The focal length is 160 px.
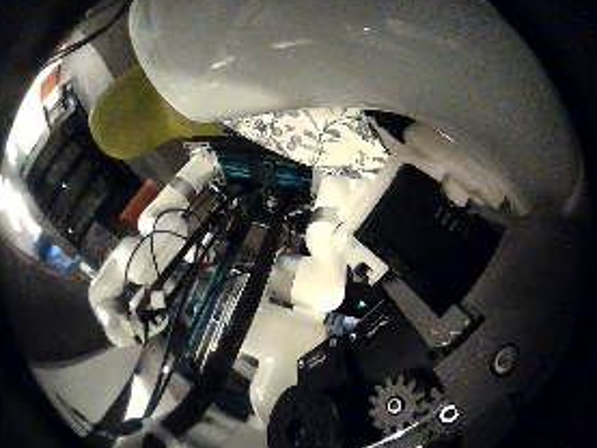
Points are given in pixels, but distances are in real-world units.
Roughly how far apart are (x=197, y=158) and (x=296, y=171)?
345mm

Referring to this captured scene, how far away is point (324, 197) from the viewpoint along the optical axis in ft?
1.24

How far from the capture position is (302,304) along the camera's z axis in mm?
277

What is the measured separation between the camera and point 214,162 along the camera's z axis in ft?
1.65

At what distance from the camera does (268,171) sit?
49.5 centimetres

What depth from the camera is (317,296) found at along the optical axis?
271 mm

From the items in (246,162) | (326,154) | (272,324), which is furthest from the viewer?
(246,162)

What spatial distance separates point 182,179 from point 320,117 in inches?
16.65

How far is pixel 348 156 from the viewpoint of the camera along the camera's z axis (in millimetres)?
310

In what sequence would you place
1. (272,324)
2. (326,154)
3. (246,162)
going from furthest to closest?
(246,162) > (326,154) > (272,324)

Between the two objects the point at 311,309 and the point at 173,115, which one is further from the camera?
the point at 173,115

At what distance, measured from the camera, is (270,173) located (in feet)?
1.64

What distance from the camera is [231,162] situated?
500 millimetres

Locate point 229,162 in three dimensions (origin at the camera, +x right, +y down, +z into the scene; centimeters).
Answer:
(-22.8, -20.6, 50.0)

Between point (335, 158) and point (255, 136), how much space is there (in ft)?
0.59

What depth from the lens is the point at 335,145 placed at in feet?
0.98

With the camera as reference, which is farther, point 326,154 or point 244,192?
point 244,192

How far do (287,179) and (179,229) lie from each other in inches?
13.38

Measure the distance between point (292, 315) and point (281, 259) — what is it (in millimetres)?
104

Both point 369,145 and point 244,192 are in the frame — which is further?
point 244,192

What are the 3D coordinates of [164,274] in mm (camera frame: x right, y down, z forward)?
(-283, 107, 274)

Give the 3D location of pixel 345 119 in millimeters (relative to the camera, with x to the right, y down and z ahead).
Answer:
(84, -182, 250)

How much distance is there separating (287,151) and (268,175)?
180mm
